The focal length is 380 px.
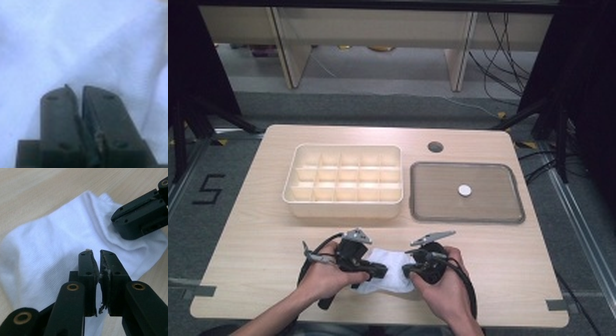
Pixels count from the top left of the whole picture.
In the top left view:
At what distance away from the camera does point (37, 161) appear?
7.7 cm

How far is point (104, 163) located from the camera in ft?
0.237

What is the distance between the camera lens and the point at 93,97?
9.1cm

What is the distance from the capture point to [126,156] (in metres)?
0.071

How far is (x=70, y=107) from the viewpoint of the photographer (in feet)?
0.295

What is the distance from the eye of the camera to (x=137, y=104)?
98mm
